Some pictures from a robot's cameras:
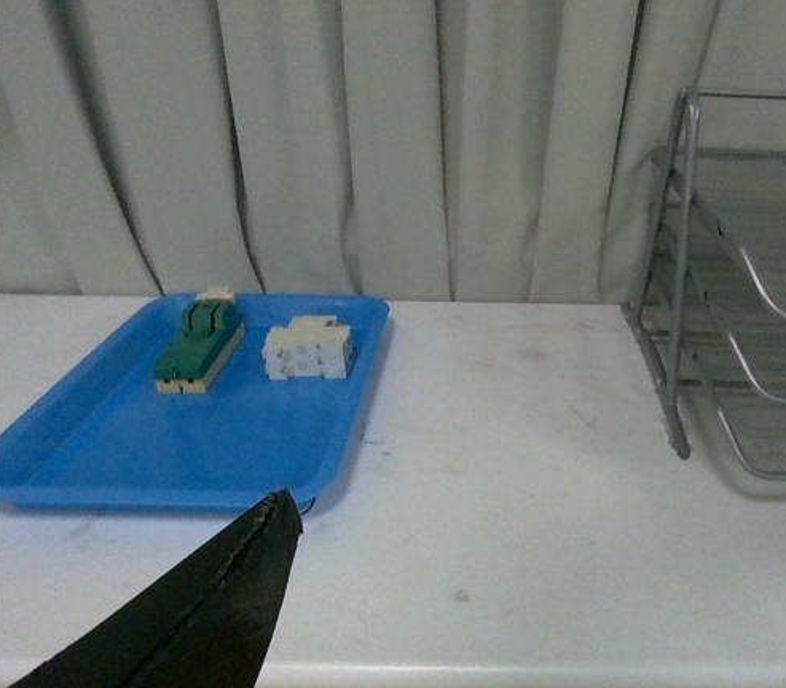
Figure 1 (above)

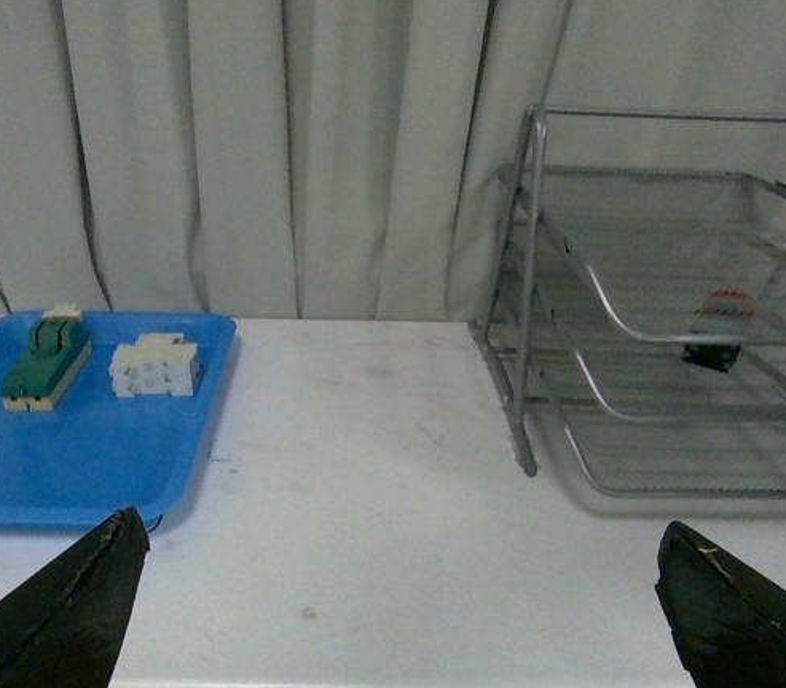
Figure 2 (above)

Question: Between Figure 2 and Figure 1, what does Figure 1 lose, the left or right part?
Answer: Right

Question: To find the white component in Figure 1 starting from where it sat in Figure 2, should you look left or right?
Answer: Right

